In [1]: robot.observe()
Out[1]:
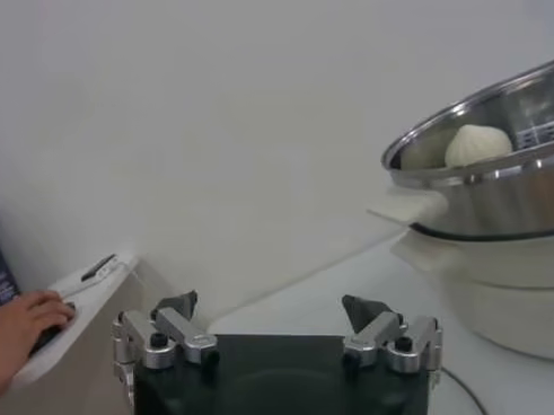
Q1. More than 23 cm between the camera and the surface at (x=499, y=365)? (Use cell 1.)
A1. Yes.

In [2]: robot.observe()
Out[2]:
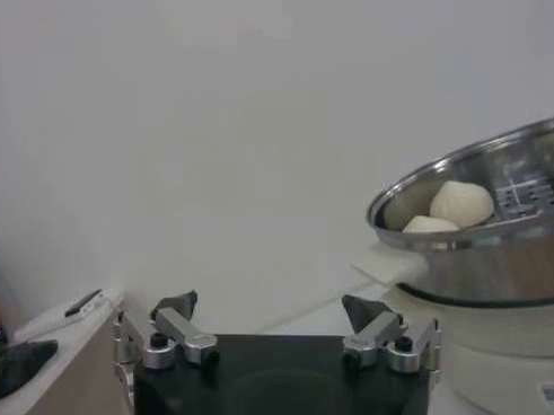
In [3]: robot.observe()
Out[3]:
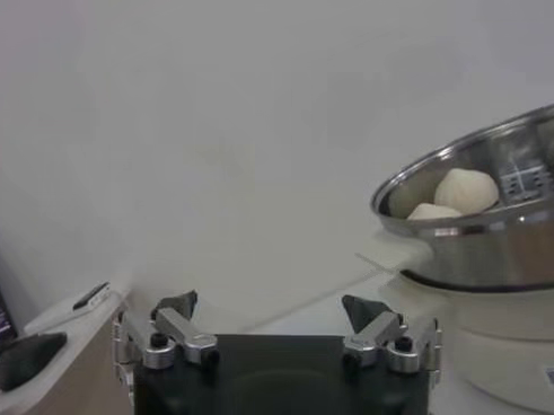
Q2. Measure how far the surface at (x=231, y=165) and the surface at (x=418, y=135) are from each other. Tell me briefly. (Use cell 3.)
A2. Straight line: 34.6 cm.

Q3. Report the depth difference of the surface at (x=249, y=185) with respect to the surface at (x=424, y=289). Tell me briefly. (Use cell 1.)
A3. 15.6 cm more distance.

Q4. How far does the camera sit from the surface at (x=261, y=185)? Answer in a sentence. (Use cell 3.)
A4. It's about 70.8 cm away.

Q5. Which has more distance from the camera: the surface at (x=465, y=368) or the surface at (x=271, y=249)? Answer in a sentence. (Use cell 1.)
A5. My answer is the surface at (x=271, y=249).

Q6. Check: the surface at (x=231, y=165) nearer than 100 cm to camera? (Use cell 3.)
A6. Yes.

